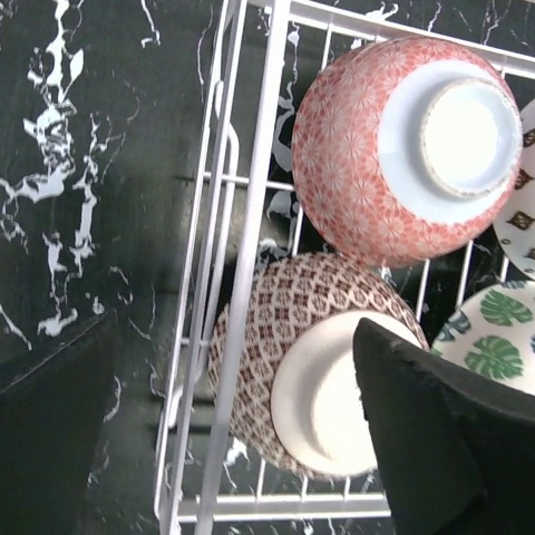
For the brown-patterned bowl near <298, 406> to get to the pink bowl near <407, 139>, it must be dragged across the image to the right.
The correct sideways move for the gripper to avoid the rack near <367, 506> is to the left.
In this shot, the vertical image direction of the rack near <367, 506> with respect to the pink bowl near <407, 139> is down.
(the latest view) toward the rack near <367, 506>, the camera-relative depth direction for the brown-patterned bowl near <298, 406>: farther
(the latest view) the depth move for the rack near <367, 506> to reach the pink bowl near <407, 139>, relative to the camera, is closer
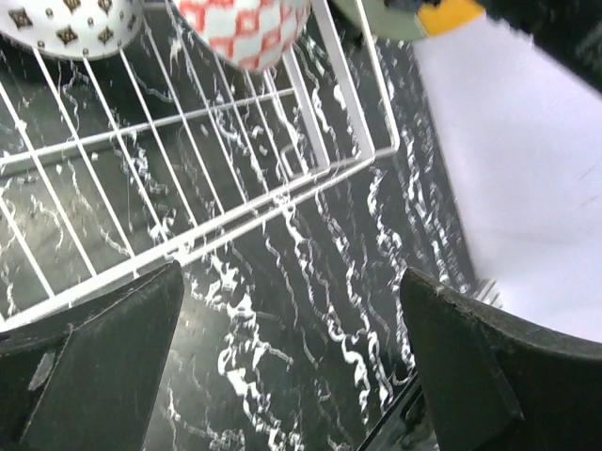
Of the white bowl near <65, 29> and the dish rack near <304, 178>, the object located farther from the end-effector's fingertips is the dish rack.
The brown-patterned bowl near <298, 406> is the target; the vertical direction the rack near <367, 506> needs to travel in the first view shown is up.
